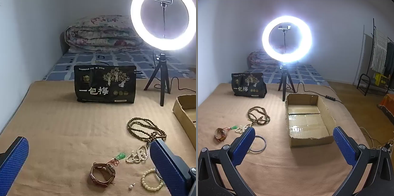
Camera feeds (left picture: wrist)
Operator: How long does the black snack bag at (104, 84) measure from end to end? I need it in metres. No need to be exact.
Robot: Roughly 0.24 m
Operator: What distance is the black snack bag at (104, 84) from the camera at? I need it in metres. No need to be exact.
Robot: Roughly 0.55 m
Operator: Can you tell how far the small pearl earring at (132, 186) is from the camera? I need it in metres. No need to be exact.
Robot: Roughly 0.28 m
